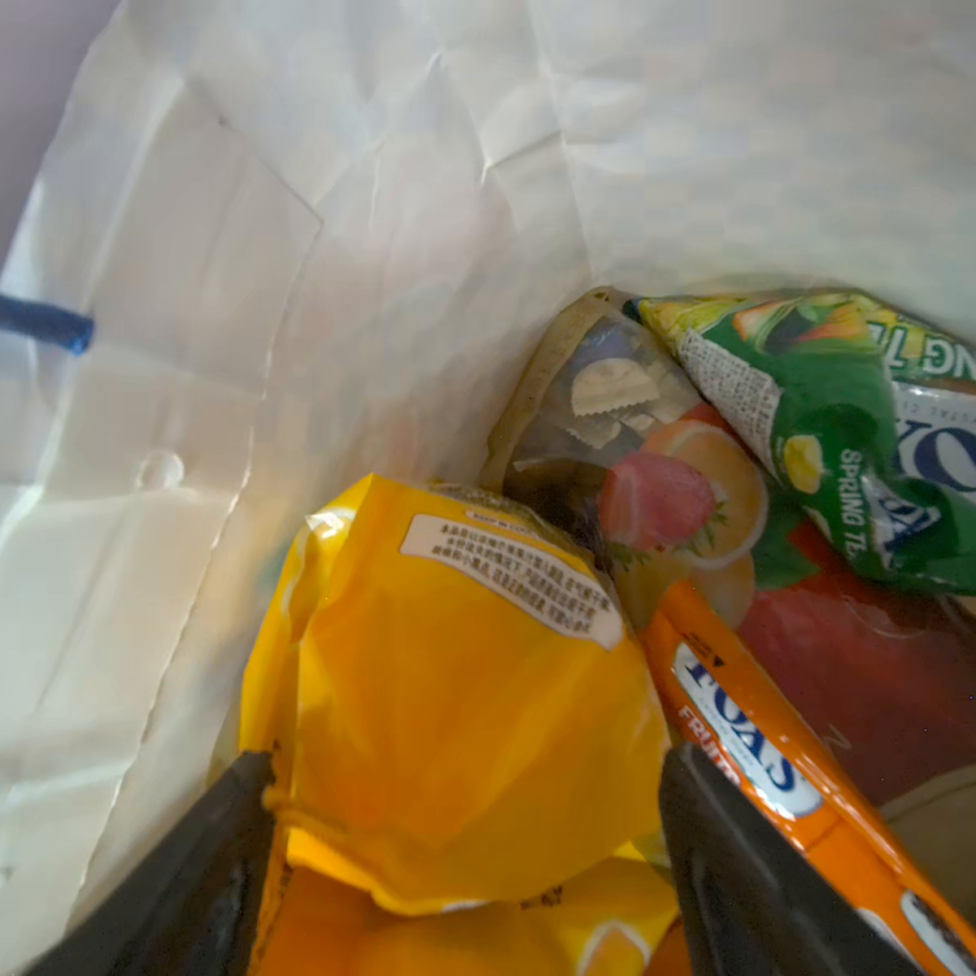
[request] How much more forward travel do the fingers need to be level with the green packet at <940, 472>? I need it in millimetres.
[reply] 73
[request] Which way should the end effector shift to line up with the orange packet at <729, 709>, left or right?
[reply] right
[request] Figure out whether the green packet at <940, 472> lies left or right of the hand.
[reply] right
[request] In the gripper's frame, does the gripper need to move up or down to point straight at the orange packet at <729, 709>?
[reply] down
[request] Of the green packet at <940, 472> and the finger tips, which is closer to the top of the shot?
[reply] the green packet at <940, 472>
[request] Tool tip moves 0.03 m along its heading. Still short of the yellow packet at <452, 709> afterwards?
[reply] no
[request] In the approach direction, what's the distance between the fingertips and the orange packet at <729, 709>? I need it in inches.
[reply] 1.5
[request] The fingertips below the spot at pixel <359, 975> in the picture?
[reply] no
